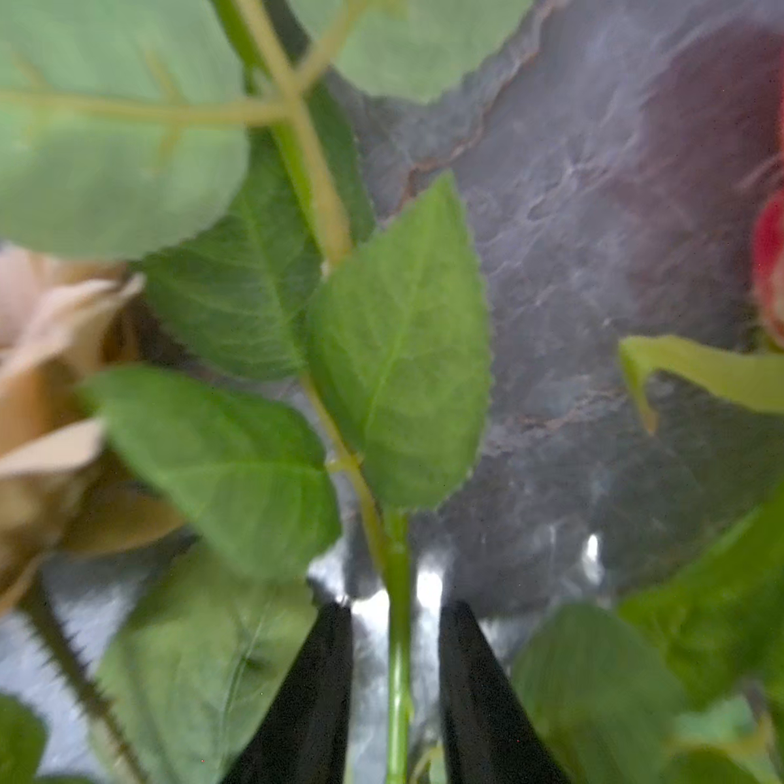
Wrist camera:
How far the fingers are from the leaf at column 28, row 112? Report lengths in meters. Answer in JSON.
=> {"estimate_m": 0.101}
